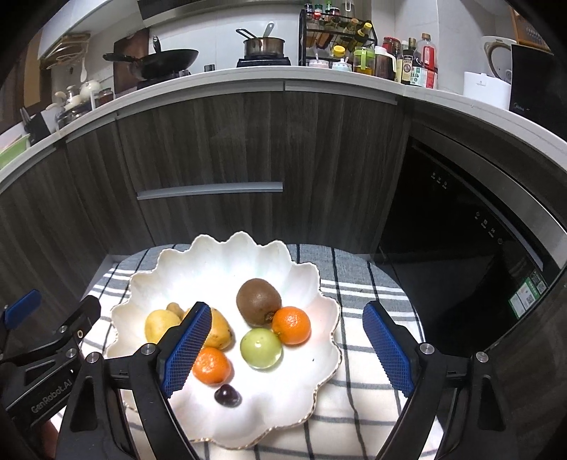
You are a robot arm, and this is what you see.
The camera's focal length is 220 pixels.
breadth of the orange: 42 mm
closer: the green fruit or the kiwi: The green fruit
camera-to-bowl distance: 248 mm
